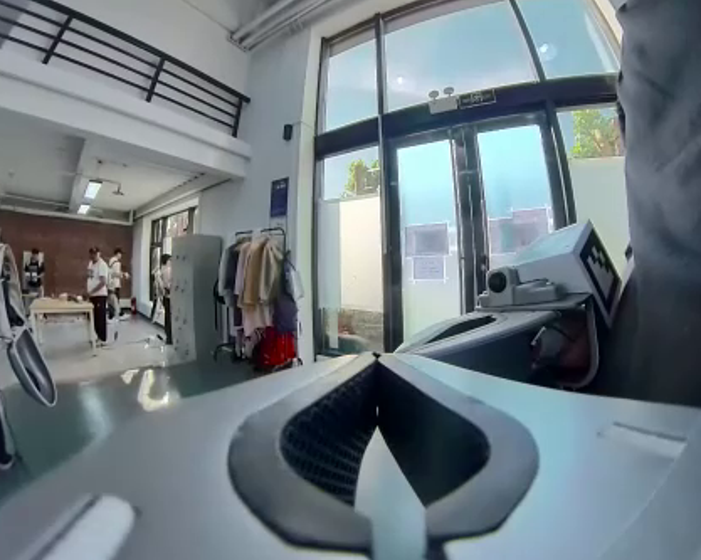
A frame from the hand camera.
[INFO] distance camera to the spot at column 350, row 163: 8.7 feet
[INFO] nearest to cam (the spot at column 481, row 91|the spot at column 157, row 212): the spot at column 481, row 91
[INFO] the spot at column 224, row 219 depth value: 11.2 feet
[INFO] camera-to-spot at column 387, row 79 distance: 7.5 feet
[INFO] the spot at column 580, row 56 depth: 3.9 feet
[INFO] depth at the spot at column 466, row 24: 5.6 feet
